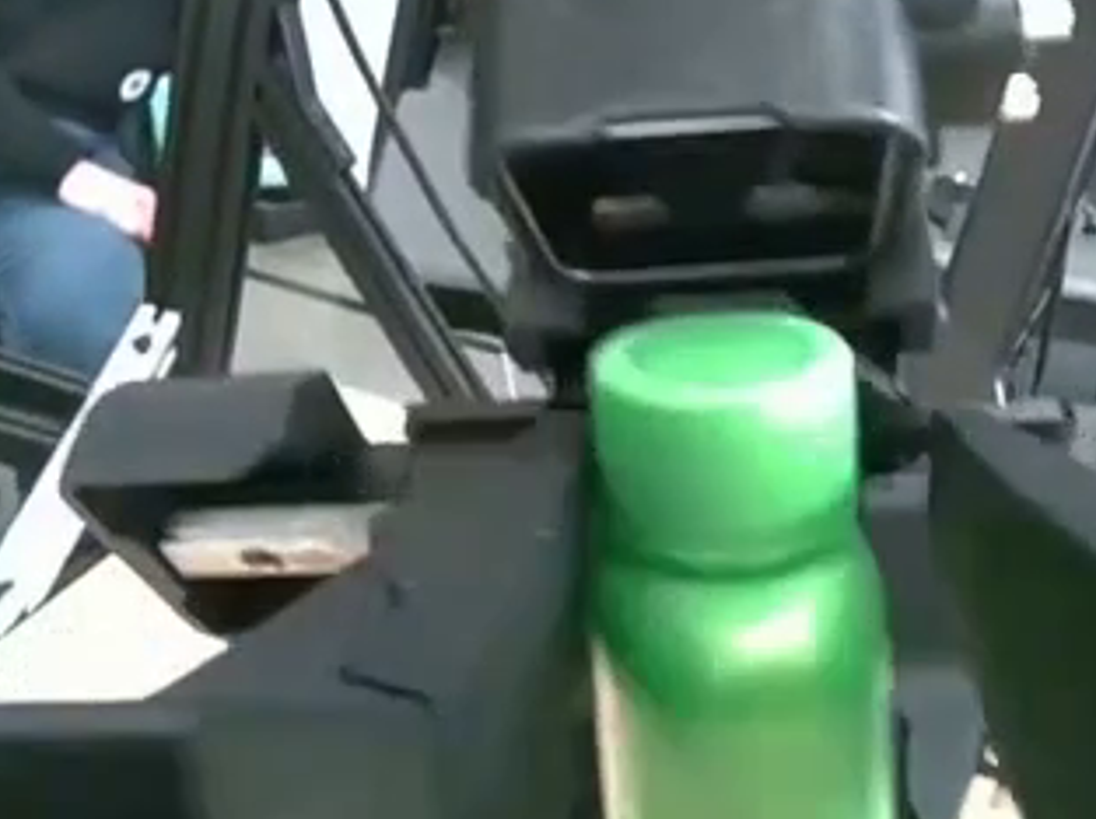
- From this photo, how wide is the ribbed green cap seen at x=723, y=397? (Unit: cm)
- I'd put it at 2.2 cm.
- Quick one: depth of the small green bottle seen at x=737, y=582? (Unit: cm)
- It's roughly 9.4 cm from the lens.
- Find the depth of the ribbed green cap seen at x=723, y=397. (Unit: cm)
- About 9.1 cm from the camera.
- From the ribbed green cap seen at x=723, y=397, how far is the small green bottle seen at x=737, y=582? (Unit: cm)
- Around 1.6 cm.
